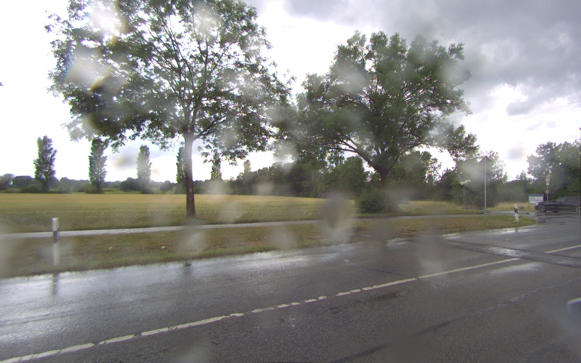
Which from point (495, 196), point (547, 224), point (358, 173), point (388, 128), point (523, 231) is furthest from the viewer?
point (358, 173)

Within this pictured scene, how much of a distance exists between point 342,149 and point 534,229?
17378 millimetres

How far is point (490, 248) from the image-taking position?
7.76 m

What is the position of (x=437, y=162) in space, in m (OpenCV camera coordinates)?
(32.36, -4.47, 66.66)

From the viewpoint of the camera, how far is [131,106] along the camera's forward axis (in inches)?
391

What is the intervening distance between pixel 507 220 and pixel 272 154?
14582 millimetres

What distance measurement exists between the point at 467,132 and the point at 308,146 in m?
11.5

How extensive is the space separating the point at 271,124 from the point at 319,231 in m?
6.45

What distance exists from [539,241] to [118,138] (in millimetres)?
18688

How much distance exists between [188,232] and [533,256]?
977 centimetres

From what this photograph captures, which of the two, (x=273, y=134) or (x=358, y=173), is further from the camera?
(x=358, y=173)

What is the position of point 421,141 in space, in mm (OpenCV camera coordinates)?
(9378, -2994, 21768)

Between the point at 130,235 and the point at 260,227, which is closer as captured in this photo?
the point at 130,235

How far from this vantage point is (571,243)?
8.40 metres

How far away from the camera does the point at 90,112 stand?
1026cm

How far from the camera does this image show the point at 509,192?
57877 mm

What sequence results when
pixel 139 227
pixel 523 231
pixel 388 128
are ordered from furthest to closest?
pixel 388 128, pixel 139 227, pixel 523 231

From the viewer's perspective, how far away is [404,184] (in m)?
68.7

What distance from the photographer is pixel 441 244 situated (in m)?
8.22

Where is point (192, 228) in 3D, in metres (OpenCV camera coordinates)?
(-3.73, 1.62, 11.10)

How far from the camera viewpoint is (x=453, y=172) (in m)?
64.7

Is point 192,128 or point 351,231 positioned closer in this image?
point 351,231

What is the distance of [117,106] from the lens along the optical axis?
9.54m
